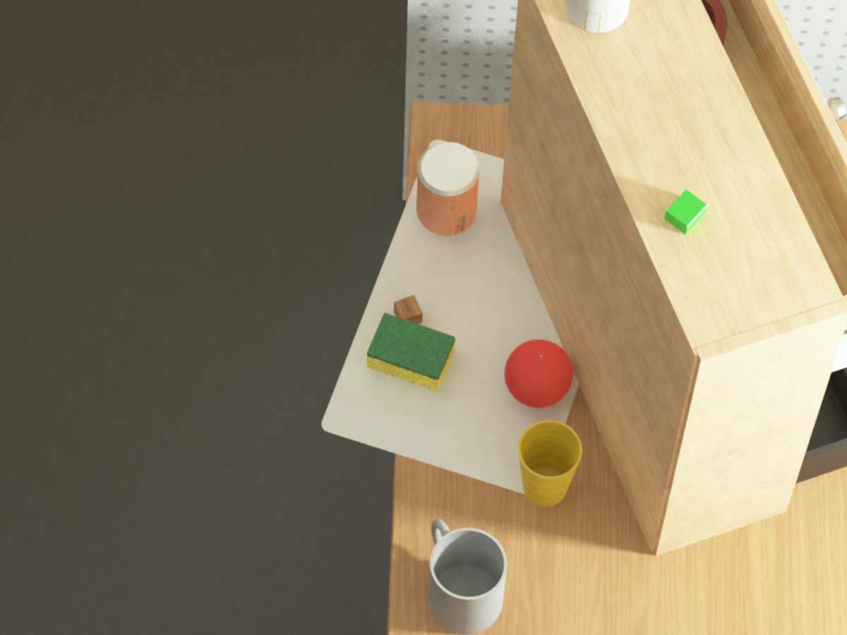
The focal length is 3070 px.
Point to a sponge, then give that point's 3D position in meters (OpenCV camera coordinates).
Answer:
(411,351), at (-0.015, 0.041, 3.646)

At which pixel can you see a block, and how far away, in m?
(409,310), 3.684 m

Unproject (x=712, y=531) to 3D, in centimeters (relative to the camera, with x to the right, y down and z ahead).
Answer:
(33.6, 24.9, 357.3)

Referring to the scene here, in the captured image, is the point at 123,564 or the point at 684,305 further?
the point at 123,564

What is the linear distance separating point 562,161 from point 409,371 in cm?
38.1

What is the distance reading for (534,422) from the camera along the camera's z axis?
3.650 metres

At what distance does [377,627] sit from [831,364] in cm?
123.1

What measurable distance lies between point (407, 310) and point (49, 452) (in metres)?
0.918

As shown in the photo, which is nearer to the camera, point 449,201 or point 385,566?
point 449,201

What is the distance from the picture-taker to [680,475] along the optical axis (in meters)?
3.373

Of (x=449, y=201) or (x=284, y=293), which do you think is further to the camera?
(x=284, y=293)

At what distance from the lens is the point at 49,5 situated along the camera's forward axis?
186.99 inches

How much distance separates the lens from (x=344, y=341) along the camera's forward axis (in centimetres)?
450.2

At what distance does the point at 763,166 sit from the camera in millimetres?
3208

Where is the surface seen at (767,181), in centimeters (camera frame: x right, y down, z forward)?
(35.9, -14.2, 320.0)

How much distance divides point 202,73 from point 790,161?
5.161ft

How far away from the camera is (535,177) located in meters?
3.554

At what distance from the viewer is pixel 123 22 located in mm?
4738

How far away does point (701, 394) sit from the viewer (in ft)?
10.452
